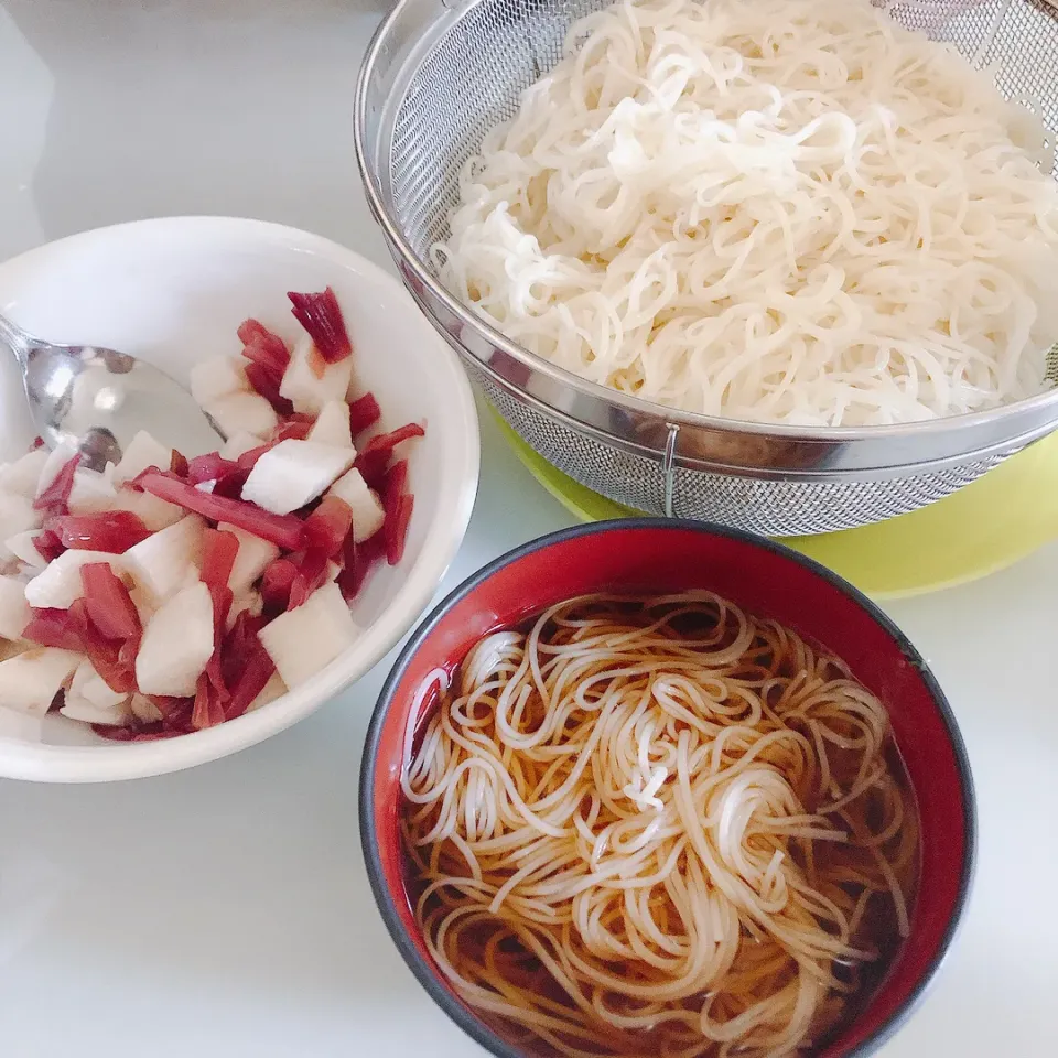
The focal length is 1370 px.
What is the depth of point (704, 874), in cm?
27.9
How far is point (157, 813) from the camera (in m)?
0.30
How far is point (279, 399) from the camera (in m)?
0.34
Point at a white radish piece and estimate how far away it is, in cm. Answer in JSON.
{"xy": [176, 644], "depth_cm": 28.5}
